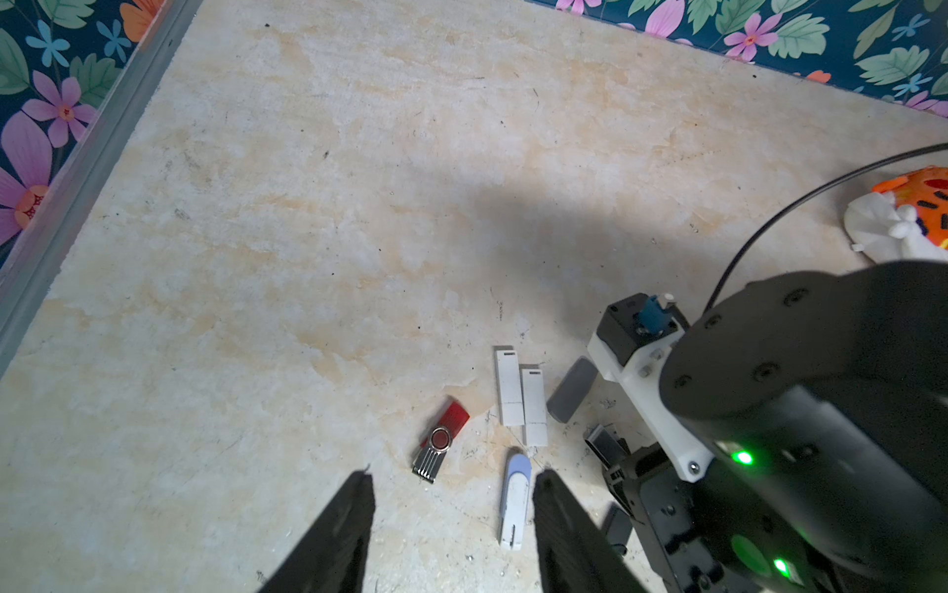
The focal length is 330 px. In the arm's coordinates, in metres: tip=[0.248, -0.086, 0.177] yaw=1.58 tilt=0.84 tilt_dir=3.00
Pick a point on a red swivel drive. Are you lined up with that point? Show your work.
Red swivel drive: at (442, 442)
Spot straight below the gripper: (426, 451)
Error right in the picture ≈ 0.011 m
Error up in the picture ≈ 0.006 m
Picture right, in the arm's axes = (cos(yaw), sin(yaw)) = (cos(1.58), sin(1.58)) = (-0.009, 1.000)
Picture up, in the arm's axes = (-sin(yaw), cos(yaw)) = (-1.000, -0.009)
Move = error right · picture right + error up · picture up = 0.011 · (-0.009, 1.000) + 0.006 · (-1.000, -0.009) = (-0.006, 0.011) m
New position = tip + move = (0.248, -0.086) + (-0.006, 0.011) = (0.242, -0.075) m
Distance to move = √((-0.006)² + 0.011²) = 0.013 m
Lined up (within 0.02 m)? 0.013 < 0.02, so yes
